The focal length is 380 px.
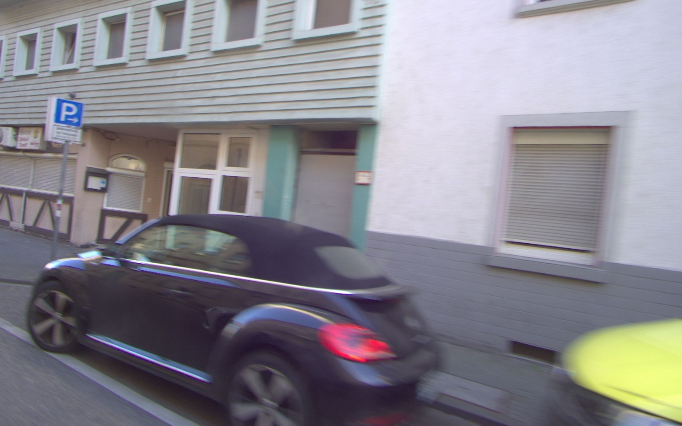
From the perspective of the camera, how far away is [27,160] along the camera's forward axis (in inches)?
424

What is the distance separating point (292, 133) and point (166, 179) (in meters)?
5.26

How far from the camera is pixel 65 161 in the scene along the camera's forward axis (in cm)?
998

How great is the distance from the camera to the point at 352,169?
21.0 ft

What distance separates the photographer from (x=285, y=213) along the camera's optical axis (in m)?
6.78

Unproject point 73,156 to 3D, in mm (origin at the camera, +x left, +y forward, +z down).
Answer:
(7005, 9977, -1418)

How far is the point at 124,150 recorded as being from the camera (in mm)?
10022

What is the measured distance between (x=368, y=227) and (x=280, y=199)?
174 centimetres

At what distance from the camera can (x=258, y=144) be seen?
7377mm

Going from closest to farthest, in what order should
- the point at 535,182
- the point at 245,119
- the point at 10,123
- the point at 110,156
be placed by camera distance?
the point at 535,182 → the point at 245,119 → the point at 110,156 → the point at 10,123

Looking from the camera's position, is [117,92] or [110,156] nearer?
[117,92]

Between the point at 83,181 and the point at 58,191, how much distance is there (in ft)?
4.62

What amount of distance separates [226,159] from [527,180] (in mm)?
5505

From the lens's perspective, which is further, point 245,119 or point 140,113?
point 140,113

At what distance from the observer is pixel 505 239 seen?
512 centimetres

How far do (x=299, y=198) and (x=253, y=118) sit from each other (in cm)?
160

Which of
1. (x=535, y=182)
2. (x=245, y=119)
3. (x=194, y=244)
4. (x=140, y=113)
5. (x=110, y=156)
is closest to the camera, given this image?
(x=194, y=244)

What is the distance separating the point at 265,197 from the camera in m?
6.84

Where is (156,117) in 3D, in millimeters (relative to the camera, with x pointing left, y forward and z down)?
(3837, 7978, -1912)

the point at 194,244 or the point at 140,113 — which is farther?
the point at 140,113

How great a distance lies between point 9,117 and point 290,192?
31.8ft

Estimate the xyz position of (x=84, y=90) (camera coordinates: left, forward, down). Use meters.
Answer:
(6.19, 9.26, -2.86)

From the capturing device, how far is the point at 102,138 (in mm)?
9745
